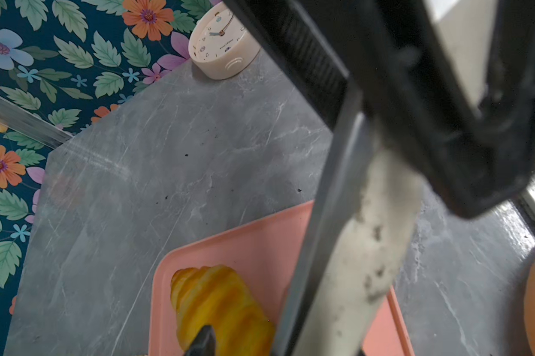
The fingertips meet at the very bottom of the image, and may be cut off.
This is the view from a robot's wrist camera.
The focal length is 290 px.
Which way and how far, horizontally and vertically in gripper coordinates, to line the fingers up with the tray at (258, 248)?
To line the gripper up with the tray at (258, 248) in its own frame, it should move 0.6 inches to the left and 4.8 inches down.
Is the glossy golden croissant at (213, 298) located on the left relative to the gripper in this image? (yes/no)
Yes.
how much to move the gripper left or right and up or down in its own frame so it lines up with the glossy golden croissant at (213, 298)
You'd move 2.2 inches to the left and 5.2 inches down.
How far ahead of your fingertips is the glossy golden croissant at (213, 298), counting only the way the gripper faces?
Still 5.4 inches.
